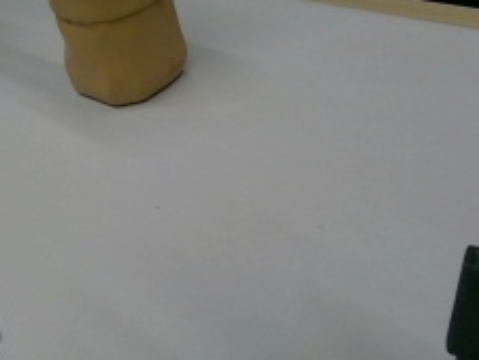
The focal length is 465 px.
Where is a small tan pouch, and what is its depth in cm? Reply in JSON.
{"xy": [120, 30], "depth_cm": 27.9}
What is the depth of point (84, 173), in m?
0.265
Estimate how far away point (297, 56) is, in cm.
33.3
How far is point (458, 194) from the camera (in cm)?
21.3
